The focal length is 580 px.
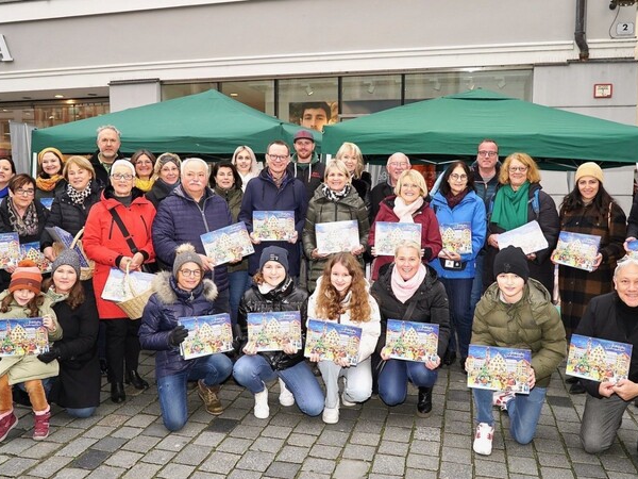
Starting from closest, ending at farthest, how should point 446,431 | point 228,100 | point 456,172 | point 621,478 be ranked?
point 621,478, point 446,431, point 456,172, point 228,100

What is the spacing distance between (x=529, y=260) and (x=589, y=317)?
4.67ft

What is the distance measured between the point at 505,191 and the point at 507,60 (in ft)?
23.0

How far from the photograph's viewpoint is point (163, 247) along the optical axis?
4883mm

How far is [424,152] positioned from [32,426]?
14.3 feet

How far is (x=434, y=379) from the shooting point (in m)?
4.50

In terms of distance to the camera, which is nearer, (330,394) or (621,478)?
(621,478)

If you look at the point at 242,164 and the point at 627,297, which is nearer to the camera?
the point at 627,297

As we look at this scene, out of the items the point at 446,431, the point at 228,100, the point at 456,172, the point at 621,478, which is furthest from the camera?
the point at 228,100

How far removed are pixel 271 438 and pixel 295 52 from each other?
9985 mm

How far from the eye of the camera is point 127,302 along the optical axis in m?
4.62

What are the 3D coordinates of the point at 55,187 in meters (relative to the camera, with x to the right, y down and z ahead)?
(-2.57, -0.50, 5.68)

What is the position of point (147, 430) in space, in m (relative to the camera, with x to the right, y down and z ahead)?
(-1.27, 1.41, 4.30)

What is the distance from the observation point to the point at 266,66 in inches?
499

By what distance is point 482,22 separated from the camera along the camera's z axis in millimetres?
11453

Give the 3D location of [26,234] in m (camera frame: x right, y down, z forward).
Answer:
(-2.52, -0.04, 5.01)

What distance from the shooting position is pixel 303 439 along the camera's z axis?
164 inches

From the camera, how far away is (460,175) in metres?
5.32

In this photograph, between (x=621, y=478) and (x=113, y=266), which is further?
(x=113, y=266)

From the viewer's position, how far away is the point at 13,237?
4670 mm

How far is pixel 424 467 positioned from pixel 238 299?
2624mm

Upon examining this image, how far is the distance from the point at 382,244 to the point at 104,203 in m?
2.36

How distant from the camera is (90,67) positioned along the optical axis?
13.8 m
